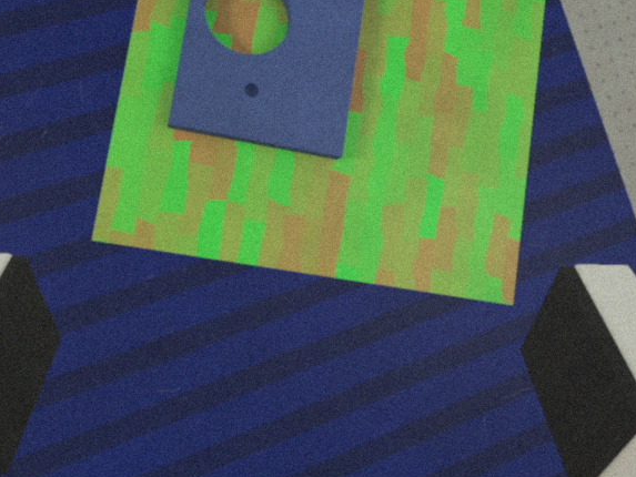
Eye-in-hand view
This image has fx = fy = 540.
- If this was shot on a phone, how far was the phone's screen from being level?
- ~15°.
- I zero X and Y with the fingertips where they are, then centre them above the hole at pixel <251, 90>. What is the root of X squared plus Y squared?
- ~0.093m.
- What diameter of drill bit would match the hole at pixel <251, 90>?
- ~0.007m.
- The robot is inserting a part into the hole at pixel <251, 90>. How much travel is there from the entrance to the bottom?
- ~0.003m.
